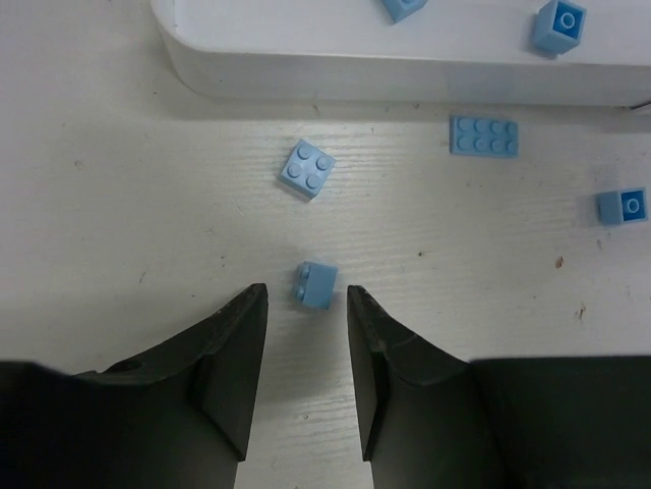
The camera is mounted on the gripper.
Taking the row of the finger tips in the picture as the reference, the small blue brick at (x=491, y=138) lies above it.
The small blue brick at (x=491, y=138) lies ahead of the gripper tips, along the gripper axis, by 64 millimetres.
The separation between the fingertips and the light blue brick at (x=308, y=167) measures 47 millimetres.
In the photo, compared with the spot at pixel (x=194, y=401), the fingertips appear higher.
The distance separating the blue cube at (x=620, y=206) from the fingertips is 145 millimetres.
